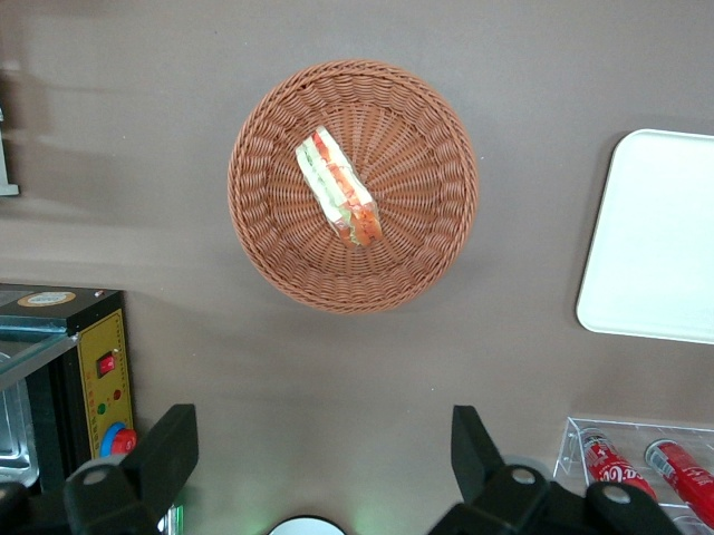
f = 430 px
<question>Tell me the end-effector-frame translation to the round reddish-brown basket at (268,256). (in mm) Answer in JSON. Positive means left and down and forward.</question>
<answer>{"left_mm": 101, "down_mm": -9, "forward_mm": 386}</answer>
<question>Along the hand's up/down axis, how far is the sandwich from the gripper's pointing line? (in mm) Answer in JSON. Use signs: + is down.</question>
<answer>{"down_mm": -92}</answer>
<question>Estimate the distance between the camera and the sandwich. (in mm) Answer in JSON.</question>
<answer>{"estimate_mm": 457}</answer>
